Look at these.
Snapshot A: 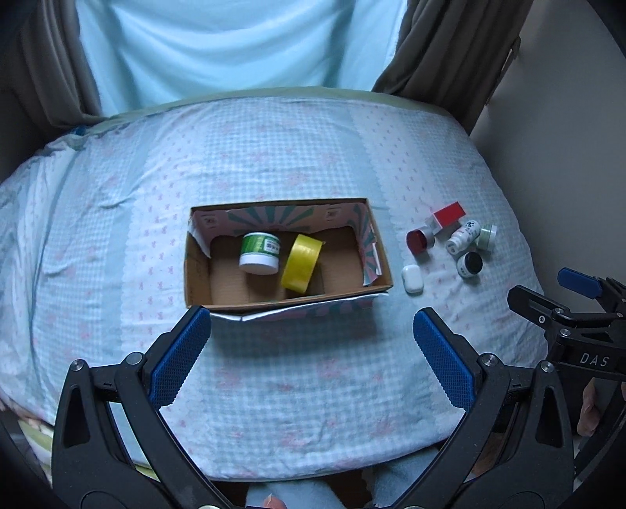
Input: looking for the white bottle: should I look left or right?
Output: right
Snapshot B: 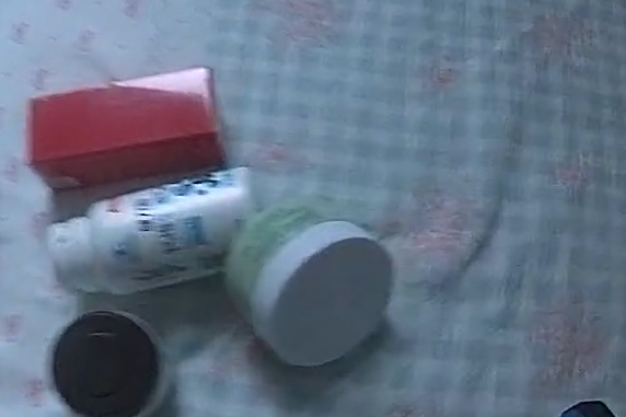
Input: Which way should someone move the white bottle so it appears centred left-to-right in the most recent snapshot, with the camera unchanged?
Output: right
